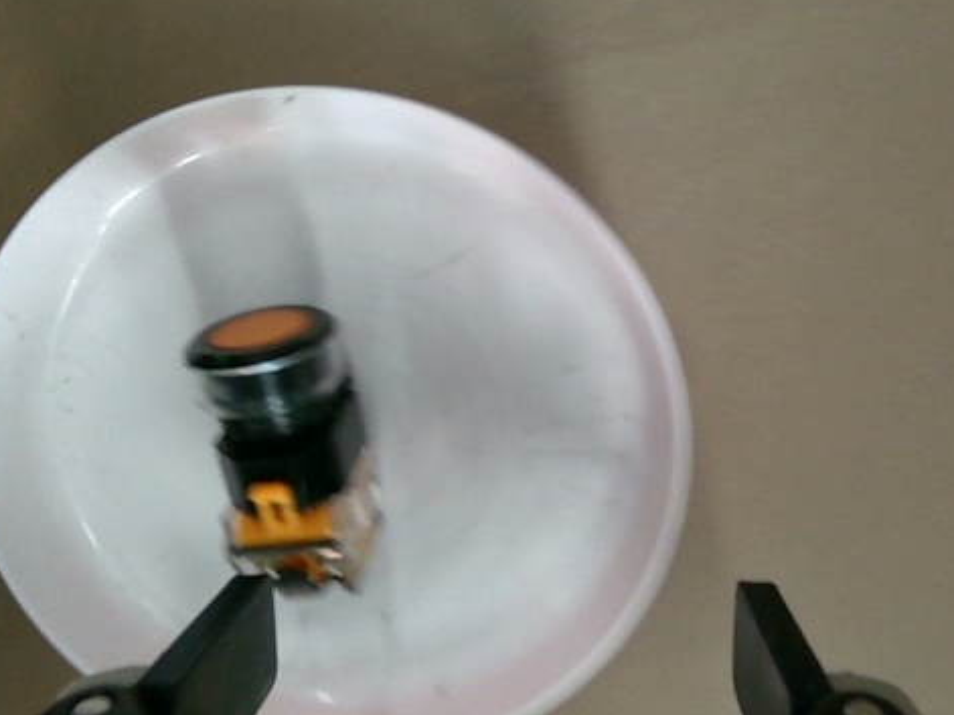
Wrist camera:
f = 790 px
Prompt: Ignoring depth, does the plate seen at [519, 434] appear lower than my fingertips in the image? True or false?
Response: False.

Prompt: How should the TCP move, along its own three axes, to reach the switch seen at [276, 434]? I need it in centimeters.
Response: Left 5.6 cm / up 3.0 cm / forward 2.3 cm.

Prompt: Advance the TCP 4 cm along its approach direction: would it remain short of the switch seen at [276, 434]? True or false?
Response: False.

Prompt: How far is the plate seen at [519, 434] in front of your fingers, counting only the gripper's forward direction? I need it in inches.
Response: Roughly 2.3 in.

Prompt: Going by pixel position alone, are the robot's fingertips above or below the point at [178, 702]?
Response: Above.

